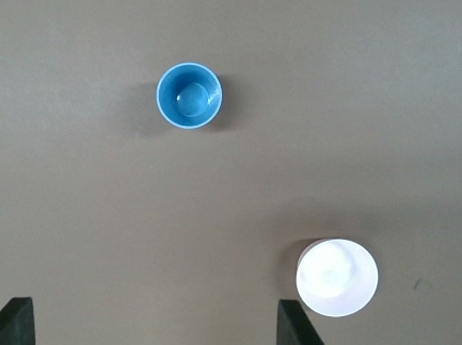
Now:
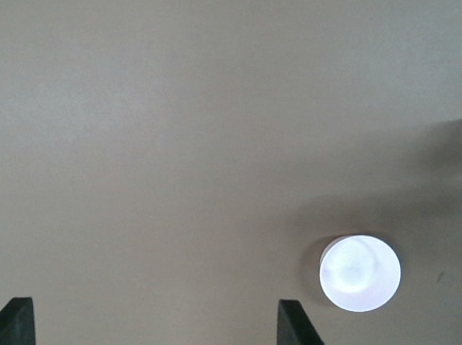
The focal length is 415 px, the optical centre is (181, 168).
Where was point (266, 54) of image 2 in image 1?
[252, 49]
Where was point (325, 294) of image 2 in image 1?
[301, 297]
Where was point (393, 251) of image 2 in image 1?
[371, 257]
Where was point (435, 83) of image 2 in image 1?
[422, 88]
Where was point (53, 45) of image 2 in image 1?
[32, 27]
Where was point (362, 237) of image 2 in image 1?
[341, 241]
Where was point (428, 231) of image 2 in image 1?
[407, 238]
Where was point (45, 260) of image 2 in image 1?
[14, 251]
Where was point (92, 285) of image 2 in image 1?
[62, 279]
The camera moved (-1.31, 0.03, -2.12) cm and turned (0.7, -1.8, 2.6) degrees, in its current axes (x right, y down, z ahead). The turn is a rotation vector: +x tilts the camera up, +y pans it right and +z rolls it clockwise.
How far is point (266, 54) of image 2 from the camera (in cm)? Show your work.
Match in image 1: (252, 49)
Lens distortion: small
With the camera's turn undone = (252, 49) rotated by (-0.7, 1.8, -2.6) degrees = (260, 50)
Disparity in x = 260 - 266 = -6 px, too small to triangulate
Depth ~ 63.1 cm
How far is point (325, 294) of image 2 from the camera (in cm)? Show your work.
Match in image 1: (301, 297)
Lens distortion: small
With the camera's turn undone = (301, 297) rotated by (-0.7, 1.8, -2.6) degrees = (322, 298)
Disparity in y = 298 - 294 = 4 px, too small to triangulate
Depth ~ 66.6 cm
